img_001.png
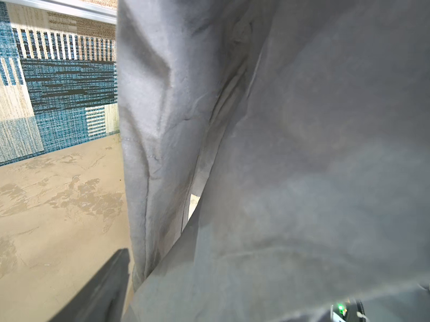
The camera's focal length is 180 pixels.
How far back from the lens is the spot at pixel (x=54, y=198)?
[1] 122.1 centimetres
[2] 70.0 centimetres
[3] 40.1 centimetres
3

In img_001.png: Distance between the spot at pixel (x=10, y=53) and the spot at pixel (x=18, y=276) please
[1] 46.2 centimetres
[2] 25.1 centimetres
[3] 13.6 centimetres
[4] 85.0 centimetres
1

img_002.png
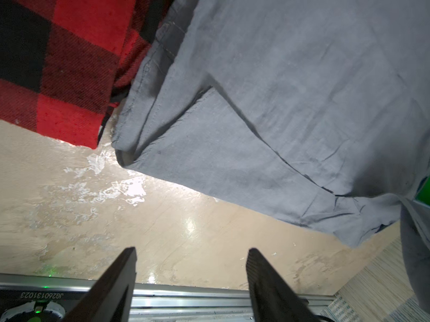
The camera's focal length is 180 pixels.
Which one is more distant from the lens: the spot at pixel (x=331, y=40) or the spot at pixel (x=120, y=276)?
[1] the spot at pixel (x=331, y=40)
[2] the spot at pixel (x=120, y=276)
1

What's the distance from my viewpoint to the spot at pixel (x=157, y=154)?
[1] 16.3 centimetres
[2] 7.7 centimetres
1

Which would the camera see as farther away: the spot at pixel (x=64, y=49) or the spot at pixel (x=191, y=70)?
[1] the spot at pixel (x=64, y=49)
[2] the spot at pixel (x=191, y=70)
2

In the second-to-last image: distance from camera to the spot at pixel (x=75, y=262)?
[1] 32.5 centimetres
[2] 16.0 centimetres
1

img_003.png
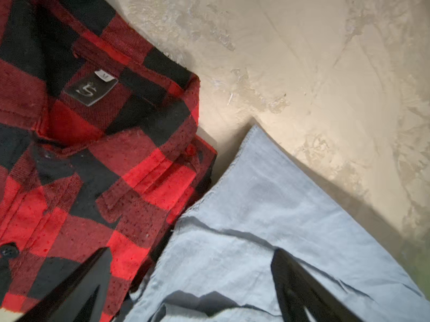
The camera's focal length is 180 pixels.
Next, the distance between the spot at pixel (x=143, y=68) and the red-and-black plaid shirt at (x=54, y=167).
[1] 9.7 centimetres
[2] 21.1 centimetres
1

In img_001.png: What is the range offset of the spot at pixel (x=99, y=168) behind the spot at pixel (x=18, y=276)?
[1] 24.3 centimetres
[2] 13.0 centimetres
1

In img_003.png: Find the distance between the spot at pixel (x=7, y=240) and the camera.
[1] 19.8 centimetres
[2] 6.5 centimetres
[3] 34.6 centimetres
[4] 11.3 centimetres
4

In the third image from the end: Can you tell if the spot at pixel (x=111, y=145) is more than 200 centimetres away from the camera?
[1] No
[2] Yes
1

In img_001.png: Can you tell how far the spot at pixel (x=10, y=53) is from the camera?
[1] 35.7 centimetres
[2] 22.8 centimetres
1

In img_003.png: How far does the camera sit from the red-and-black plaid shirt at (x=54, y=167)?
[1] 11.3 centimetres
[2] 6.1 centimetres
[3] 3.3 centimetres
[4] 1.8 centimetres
1

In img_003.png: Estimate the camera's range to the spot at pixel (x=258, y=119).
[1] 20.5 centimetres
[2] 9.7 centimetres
1

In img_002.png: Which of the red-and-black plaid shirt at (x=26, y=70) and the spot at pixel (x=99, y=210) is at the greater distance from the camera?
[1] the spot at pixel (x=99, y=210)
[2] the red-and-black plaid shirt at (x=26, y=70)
1

